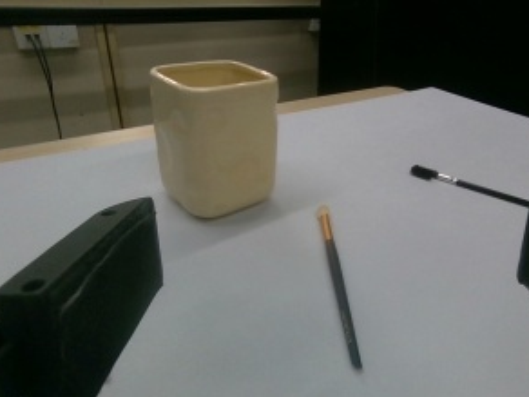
The physical width of the cup seen at (214, 96) comes out to 9 centimeters.
The real-world length of the cup seen at (214, 96) comes to approximately 14 centimeters.
